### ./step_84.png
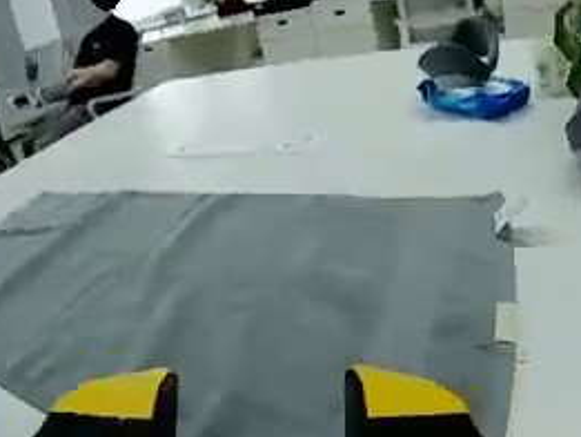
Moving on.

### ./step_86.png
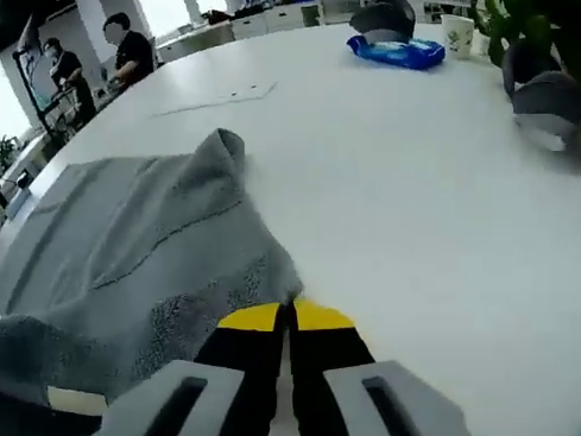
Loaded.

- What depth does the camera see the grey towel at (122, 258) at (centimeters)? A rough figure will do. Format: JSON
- {"answer_cm": 18}
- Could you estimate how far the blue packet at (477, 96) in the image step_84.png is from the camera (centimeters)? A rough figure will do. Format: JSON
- {"answer_cm": 61}
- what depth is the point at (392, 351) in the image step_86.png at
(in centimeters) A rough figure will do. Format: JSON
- {"answer_cm": 11}
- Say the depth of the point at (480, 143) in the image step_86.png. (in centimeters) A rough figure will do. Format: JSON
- {"answer_cm": 18}
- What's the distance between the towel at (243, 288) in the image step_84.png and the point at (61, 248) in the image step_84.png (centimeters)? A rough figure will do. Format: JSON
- {"answer_cm": 28}
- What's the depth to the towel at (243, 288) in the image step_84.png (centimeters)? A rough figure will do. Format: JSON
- {"answer_cm": 40}
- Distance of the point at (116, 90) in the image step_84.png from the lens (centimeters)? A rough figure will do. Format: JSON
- {"answer_cm": 236}
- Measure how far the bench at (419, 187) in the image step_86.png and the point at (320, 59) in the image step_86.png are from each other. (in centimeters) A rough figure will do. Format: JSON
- {"answer_cm": 35}
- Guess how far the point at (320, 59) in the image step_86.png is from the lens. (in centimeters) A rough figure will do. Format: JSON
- {"answer_cm": 39}
